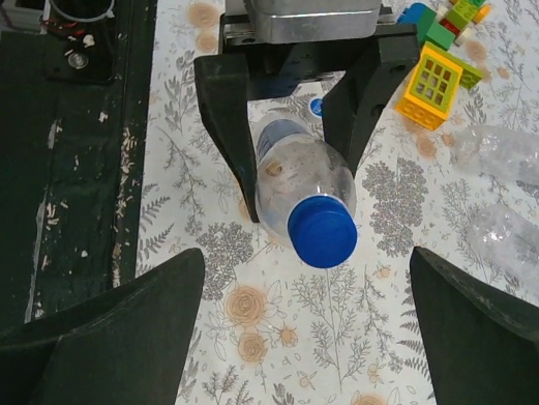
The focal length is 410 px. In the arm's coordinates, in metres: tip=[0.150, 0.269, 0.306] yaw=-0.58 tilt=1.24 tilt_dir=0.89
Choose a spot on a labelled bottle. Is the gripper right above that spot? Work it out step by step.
Labelled bottle: at (306, 190)
Spot straight below the gripper: (228, 317)
Gap right in the image: about 0.011 m
Gap up in the image: about 0.044 m
Image right, in the arm's axes = (cos(yaw), sin(yaw)) = (cos(-0.58), sin(-0.58)) = (0.836, -0.548)
Image up, in the arm's axes = (-sin(yaw), cos(yaw)) = (0.548, 0.836)
Move = gap right * image right + gap up * image up = 0.011 * (0.836, -0.548) + 0.044 * (0.548, 0.836) = (0.033, 0.031) m
New position = tip + move = (0.150, 0.269) + (0.033, 0.031) = (0.183, 0.300) m
Length of the move = sqrt(0.033^2 + 0.031^2) = 0.045 m
Lined up (within 0.02 m)? 0.045 >= 0.02, so no
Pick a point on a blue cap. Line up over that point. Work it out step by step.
Blue cap: at (321, 225)
Spot straight below the gripper: (228, 317)
Gap right in the image: about 0.011 m
Gap up in the image: about 0.019 m
Image right, in the arm's axes = (cos(yaw), sin(yaw)) = (cos(-0.58), sin(-0.58)) = (0.836, -0.548)
Image up, in the arm's axes = (-sin(yaw), cos(yaw)) = (0.548, 0.836)
Move = gap right * image right + gap up * image up = 0.011 * (0.836, -0.548) + 0.019 * (0.548, 0.836) = (0.020, 0.010) m
New position = tip + move = (0.150, 0.269) + (0.020, 0.010) = (0.170, 0.279) m
Length of the move = sqrt(0.020^2 + 0.010^2) = 0.022 m
Lined up to begin with (within 0.02 m)? 0.022 >= 0.02, so no
